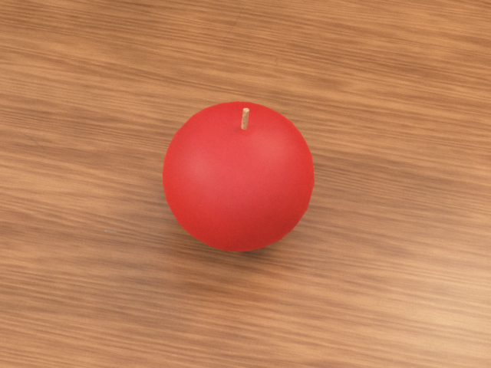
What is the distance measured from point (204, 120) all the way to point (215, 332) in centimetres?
9.3

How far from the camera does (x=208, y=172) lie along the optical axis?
0.814ft

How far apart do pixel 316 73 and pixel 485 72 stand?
0.371ft

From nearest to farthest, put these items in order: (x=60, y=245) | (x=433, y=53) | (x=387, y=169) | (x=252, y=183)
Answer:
(x=252, y=183), (x=60, y=245), (x=387, y=169), (x=433, y=53)

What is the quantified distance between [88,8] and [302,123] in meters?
0.17

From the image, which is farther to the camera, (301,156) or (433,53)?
(433,53)

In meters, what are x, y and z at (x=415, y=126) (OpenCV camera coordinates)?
(0.101, -0.034, 0.358)

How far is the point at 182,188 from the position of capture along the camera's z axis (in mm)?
255

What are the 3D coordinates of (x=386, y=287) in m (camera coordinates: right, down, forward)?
(0.067, 0.049, 0.287)

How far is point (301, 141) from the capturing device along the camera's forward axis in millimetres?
267

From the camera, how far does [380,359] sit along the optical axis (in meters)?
0.26

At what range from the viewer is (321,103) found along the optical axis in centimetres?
36.4

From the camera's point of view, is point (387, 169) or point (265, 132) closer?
point (265, 132)

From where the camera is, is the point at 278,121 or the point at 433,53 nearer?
the point at 278,121

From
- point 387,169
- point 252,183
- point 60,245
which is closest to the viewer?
point 252,183

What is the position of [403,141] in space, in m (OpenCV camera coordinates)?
(0.092, -0.025, 0.349)

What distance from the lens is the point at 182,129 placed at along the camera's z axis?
26.7 cm

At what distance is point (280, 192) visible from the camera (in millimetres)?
251

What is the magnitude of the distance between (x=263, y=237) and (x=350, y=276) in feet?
0.18

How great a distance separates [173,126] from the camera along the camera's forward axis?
13.44 inches

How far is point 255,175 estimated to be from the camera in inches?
9.71

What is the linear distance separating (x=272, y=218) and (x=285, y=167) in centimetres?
2.2
